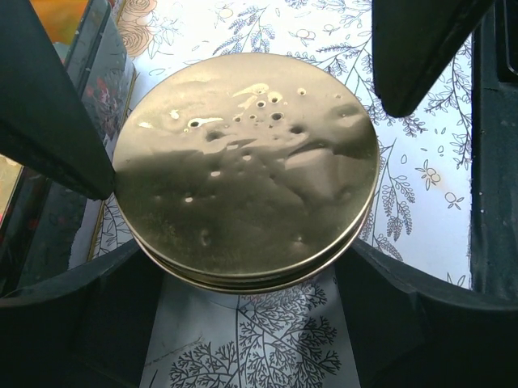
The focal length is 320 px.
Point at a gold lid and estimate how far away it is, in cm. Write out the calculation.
Location: (247, 157)
Edge pixels: (115, 174), (378, 159)
Apparent span = √((378 − 115)² + (174 − 159)²) = 263 px
Actual span ≈ 7.8 cm
Depth = focal length × actual span ÷ apparent span = 320 × 7.8 ÷ 263 = 9.5 cm
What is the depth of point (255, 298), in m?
0.141
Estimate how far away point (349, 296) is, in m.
0.123
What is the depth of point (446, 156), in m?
0.176
